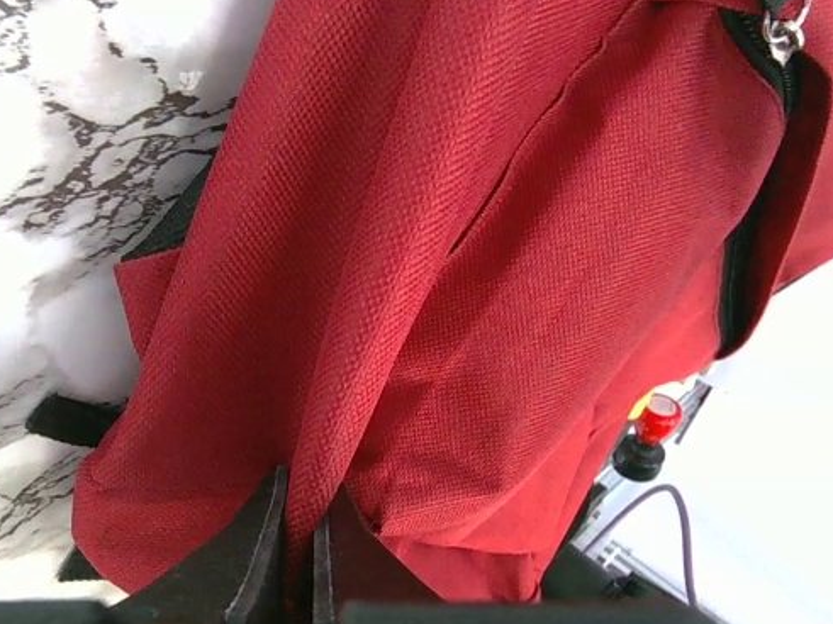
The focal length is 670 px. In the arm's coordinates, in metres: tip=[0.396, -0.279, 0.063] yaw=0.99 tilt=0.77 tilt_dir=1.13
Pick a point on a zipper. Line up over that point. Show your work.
Zipper: pixel (767, 39)
Spot straight below the gripper: (198, 397)
Offset right in the picture ≈ 0.124 m
Offset up in the picture ≈ 0.072 m
Picture right, in the arm's axes = (cos(yaw), sin(yaw)) = (cos(0.99), sin(0.99)) = (0.549, 0.836)
Picture up, in the arm's axes = (-sin(yaw), cos(yaw)) = (-0.836, 0.549)
Move = offset right * picture right + offset up * picture up = 0.124 * (0.549, 0.836) + 0.072 * (-0.836, 0.549) = (0.008, 0.143) m
New position = tip + move = (0.396, -0.279) + (0.008, 0.143) = (0.404, -0.136) m
Distance to move = sqrt(0.008^2 + 0.143^2) = 0.143 m
Lined up to begin with (within 0.02 m)? 0.143 >= 0.02, so no
